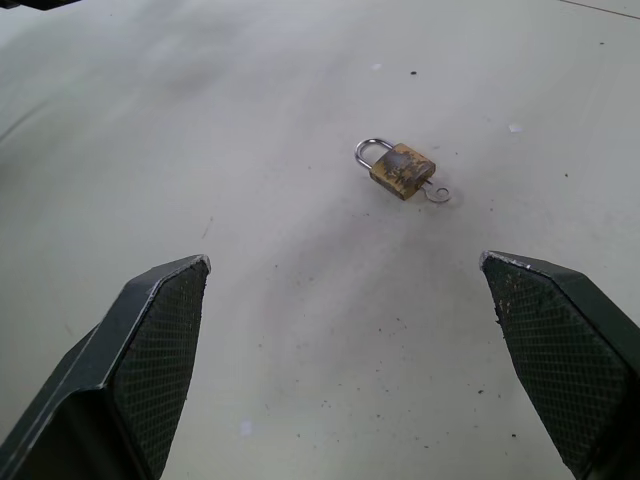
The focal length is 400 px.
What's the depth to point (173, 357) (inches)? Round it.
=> Around 3 in.
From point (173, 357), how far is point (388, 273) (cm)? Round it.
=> Around 10 cm.
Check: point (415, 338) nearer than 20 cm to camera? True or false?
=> True.
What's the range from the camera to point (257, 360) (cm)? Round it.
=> Around 15 cm.
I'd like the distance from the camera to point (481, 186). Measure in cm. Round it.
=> Around 17 cm.
